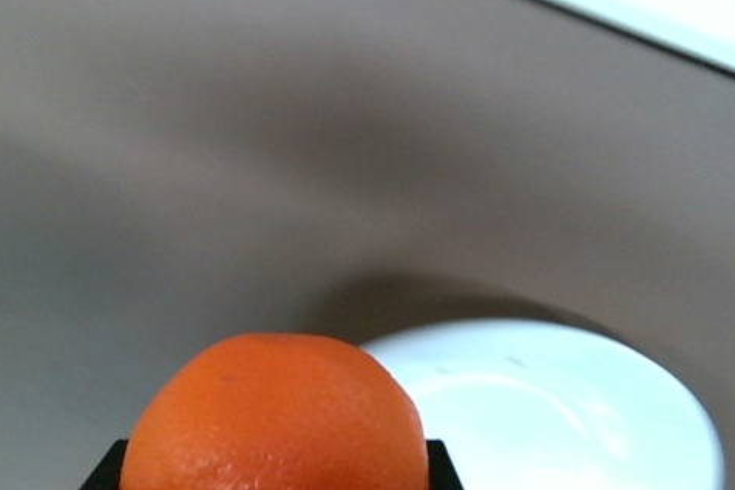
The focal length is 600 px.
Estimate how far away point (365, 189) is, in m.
0.24
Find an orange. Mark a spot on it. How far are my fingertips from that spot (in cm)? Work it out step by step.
Where the fingertips would meet: pixel (279, 463), depth ≈ 16.4 cm
Orange: pixel (275, 470), depth ≈ 11.6 cm
Forward = object depth - fingertip depth = 11.6 - 16.4 = -4.8 cm
Right of the fingertips ≈ 0.2 cm
Down from the fingertips ≈ -1.7 cm
Straight-line distance = √(forward² + right² + down²) = √((-4.8)² + 0.2² + (-1.7)²) = 5.1 cm
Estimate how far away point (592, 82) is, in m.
0.22
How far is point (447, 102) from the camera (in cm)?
22.7
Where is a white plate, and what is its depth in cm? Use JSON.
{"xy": [564, 427], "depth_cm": 27.4}
